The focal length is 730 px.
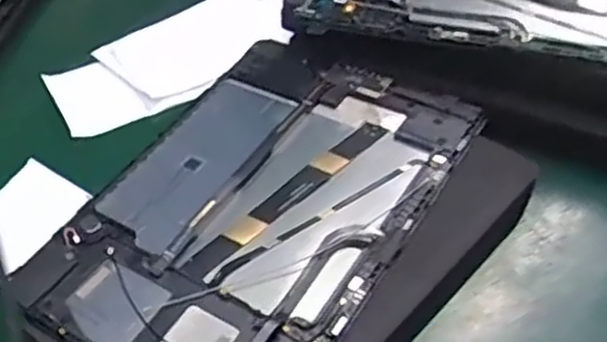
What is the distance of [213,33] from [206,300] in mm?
274

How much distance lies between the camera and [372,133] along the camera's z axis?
419mm

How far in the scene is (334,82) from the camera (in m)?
0.443

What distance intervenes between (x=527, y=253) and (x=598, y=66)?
11.1 centimetres

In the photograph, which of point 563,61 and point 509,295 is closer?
point 509,295

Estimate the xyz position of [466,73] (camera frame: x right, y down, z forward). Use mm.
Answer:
(90, -55, 437)

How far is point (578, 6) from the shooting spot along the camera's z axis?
45.7 cm

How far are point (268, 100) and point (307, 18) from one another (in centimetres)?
5.6

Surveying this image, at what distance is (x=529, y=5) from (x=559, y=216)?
0.132 m

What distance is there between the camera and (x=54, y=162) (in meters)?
0.421

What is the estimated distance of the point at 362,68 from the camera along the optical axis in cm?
45.4

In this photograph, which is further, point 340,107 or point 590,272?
point 340,107

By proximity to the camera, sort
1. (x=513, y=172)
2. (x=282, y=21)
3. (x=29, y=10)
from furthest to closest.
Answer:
(x=29, y=10) → (x=282, y=21) → (x=513, y=172)

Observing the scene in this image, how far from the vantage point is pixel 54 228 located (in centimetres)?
36.1

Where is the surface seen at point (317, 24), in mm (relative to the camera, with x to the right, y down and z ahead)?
(7, -87, 448)

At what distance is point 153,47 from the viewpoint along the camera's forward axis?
0.582 m

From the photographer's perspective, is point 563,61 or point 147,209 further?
point 563,61

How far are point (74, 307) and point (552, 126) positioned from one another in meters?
0.280

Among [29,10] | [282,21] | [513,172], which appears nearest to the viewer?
[513,172]

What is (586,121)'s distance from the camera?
433mm

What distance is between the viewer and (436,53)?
0.435 m

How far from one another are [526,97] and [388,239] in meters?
0.133

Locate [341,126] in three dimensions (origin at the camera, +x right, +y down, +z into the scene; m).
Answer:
(0.020, -0.025, 0.424)
